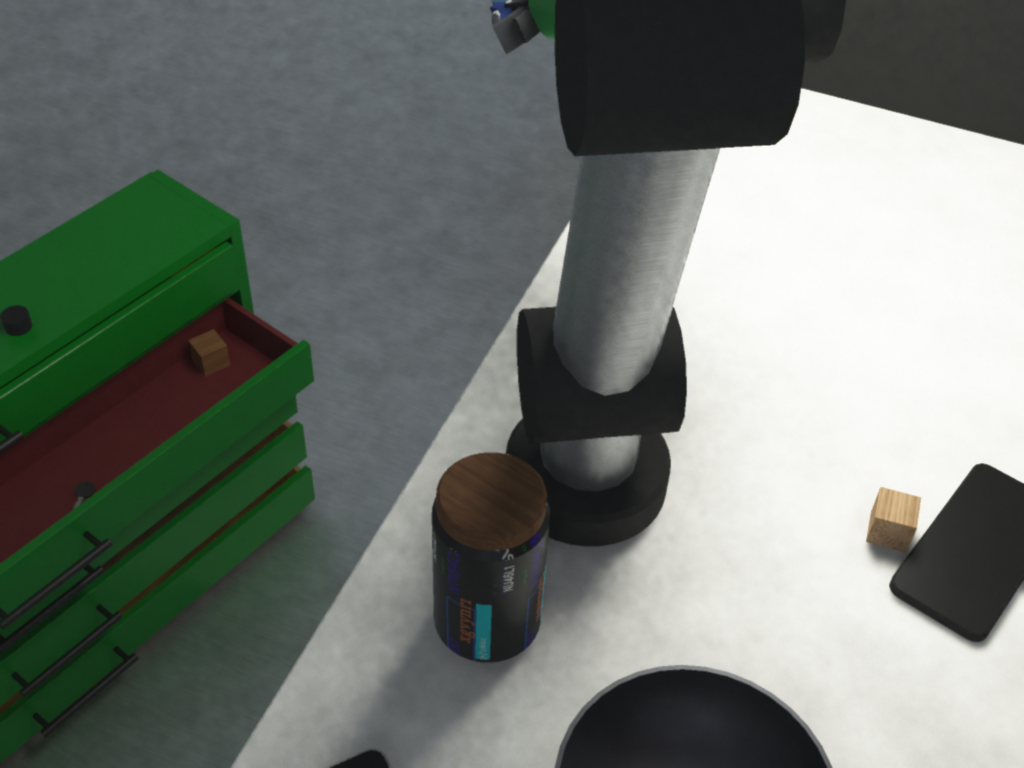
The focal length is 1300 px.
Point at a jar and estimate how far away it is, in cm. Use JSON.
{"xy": [489, 556], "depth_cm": 76.1}
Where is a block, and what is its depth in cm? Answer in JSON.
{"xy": [893, 519], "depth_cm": 90.4}
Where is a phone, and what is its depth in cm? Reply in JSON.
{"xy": [968, 555], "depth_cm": 91.1}
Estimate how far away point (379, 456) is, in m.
2.041
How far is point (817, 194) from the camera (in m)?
1.197
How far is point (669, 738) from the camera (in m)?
0.803
